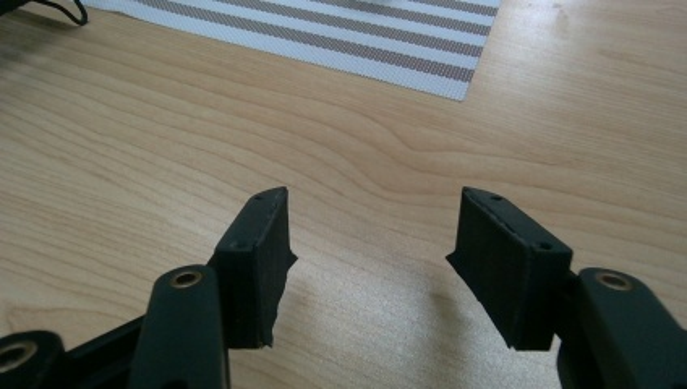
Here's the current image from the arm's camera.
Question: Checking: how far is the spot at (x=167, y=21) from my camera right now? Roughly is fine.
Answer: 0.22 m

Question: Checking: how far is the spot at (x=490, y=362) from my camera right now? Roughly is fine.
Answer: 0.10 m

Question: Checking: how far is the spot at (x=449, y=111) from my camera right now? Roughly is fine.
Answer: 0.17 m

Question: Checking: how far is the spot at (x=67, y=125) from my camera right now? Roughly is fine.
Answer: 0.17 m

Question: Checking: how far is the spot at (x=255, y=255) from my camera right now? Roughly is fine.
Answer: 0.07 m

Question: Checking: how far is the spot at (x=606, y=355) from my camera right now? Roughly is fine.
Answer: 0.05 m

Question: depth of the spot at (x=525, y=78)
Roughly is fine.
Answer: 0.18 m

